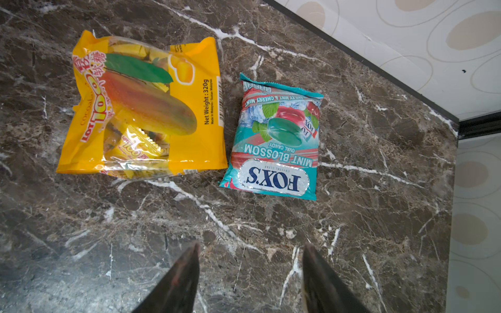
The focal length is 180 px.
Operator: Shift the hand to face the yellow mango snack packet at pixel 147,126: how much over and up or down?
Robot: 3.5 inches to the left and 1.5 inches up
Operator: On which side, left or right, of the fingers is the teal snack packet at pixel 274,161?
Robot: right
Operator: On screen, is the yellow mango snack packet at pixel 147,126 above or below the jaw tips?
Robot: above
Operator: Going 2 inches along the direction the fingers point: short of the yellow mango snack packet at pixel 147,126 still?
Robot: yes
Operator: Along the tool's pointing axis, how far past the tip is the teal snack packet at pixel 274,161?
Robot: 5.2 inches
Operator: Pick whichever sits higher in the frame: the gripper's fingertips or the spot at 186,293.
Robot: the gripper's fingertips
